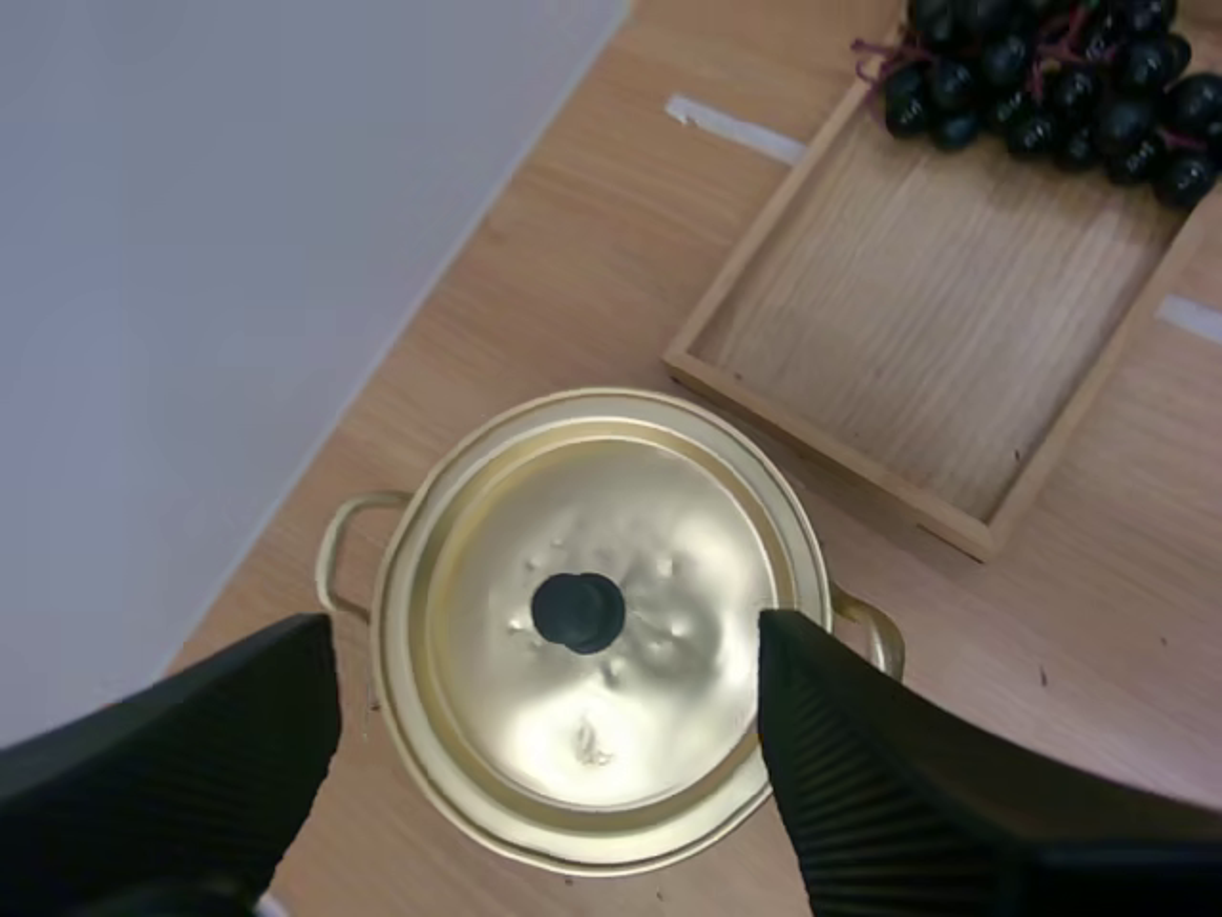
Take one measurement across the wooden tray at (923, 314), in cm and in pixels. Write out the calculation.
True span ≈ 15.7 cm
Edges: (788, 178), (1100, 386)
Apparent span = √((1100 − 788)² + (386 − 178)²) = 375 px
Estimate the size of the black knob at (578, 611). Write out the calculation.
True span ≈ 2.5 cm
Edges: (578, 575), (578, 652)
Apparent span = 652 − 575 = 77 px
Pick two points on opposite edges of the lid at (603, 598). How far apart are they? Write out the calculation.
True span ≈ 16.9 cm
Edges: (510, 855), (676, 399)
Apparent span = √((676 − 510)² + (855 − 399)²) = 485 px
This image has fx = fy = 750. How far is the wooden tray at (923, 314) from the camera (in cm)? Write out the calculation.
Depth = focal length × true span ÷ apparent span = 750 × 15.7 ÷ 375 = 31.4 cm
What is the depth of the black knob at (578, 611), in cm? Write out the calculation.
Depth = focal length × true span ÷ apparent span = 750 × 2.5 ÷ 77 = 24.4 cm
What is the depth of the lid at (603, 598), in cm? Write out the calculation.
Depth = focal length × true span ÷ apparent span = 750 × 16.9 ÷ 485 = 26.1 cm
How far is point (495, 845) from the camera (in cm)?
25.2
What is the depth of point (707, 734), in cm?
24.8
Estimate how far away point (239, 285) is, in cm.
31.2
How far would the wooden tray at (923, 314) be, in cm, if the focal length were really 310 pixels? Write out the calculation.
Depth = focal length × true span ÷ apparent span = 310 × 15.7 ÷ 375 = 13.0 cm
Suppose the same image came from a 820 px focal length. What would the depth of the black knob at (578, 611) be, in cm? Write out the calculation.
Depth = focal length × true span ÷ apparent span = 820 × 2.5 ÷ 77 = 26.6 cm
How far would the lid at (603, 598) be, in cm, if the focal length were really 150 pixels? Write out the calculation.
Depth = focal length × true span ÷ apparent span = 150 × 16.9 ÷ 485 = 5.2 cm
